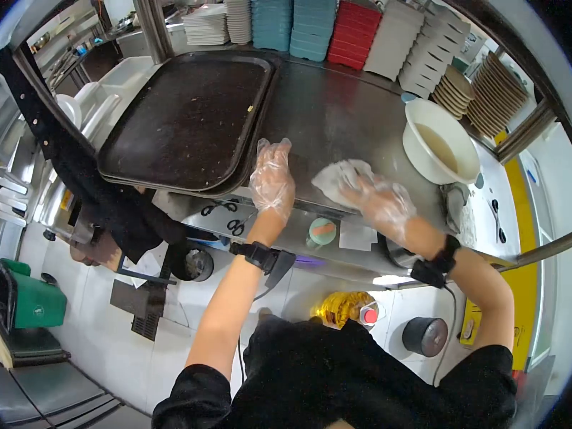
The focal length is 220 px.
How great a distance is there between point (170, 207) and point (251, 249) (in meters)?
0.64

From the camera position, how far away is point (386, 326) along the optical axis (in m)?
1.23

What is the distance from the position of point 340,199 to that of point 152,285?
1.19m

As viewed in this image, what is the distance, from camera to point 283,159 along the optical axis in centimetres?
37.2

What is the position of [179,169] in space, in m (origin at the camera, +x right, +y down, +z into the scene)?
(-0.205, -0.090, 0.385)

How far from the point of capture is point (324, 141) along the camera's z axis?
463mm

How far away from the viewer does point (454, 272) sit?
0.26m

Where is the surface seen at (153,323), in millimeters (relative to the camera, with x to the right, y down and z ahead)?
(-838, 692, 1085)

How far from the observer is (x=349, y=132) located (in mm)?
484

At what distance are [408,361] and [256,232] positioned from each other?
1.50m

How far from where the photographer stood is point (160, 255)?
3.463 ft

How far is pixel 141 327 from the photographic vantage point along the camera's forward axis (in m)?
1.07

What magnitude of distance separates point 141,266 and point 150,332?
48.3 cm

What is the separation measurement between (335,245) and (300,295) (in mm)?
521

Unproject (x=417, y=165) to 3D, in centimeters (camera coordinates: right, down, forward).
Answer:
(32.2, -11.9, 45.7)

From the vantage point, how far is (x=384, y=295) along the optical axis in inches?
55.02

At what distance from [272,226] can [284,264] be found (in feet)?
0.23

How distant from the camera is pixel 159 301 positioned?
110.8 centimetres
